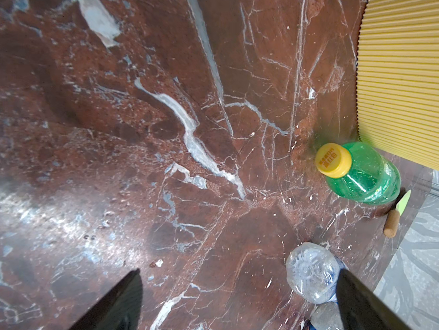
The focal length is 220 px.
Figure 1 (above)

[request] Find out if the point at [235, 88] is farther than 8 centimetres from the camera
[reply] Yes.
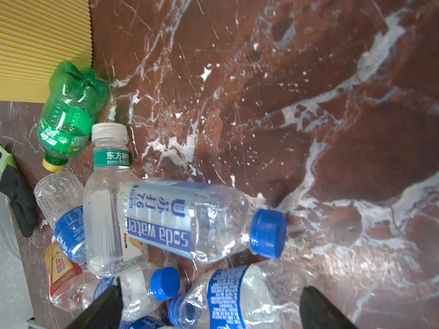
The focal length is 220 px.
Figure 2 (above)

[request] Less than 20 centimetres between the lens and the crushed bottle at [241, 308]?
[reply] Yes.
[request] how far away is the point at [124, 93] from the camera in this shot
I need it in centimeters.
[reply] I'd estimate 27.6 centimetres.
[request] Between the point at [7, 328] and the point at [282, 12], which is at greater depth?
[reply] The point at [7, 328] is further.
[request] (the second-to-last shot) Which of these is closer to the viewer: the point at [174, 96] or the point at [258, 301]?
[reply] The point at [174, 96] is nearer.
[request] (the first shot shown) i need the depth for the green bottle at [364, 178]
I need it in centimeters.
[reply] About 21.7 centimetres.
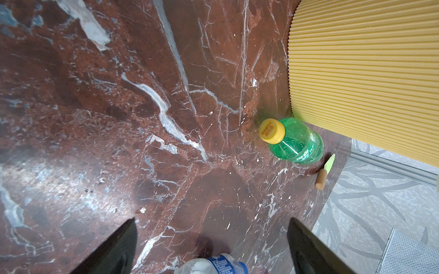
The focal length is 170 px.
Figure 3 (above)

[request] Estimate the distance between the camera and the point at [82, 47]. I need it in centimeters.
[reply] Roughly 10.7 centimetres.
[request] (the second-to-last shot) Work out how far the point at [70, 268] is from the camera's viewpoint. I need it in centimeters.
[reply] Looks like 30.2 centimetres.
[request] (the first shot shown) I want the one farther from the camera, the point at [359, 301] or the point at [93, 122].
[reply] The point at [93, 122], it's more distant.
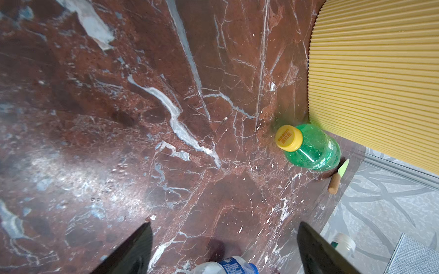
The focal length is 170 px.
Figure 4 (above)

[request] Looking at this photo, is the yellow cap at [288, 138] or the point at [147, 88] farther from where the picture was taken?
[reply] The yellow cap at [288, 138].
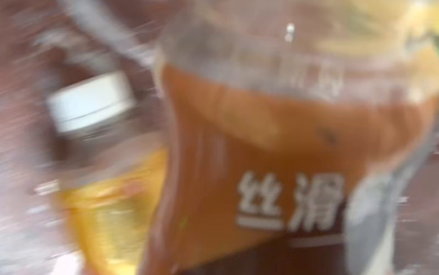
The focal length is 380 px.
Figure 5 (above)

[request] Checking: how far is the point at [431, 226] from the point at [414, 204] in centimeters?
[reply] ~8.9 centimetres
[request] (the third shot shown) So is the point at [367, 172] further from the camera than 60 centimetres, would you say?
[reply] Yes.
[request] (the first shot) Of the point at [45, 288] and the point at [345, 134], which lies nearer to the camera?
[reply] The point at [45, 288] is closest.
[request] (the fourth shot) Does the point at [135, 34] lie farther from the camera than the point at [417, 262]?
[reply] No.
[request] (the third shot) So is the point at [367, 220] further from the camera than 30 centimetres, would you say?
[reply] Yes.
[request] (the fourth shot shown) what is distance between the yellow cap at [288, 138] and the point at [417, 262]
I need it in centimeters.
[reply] Close to 79.0 centimetres.
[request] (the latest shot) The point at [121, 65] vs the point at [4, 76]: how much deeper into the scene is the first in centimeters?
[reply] Approximately 2.8 centimetres.
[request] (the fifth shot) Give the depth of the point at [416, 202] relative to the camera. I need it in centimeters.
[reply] Depth: 47.8 centimetres.
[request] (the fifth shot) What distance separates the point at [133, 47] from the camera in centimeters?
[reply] It's roughly 20.5 centimetres from the lens.
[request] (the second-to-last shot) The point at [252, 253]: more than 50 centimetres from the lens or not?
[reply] No.
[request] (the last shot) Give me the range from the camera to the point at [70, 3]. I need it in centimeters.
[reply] 18.1 centimetres, roughly.
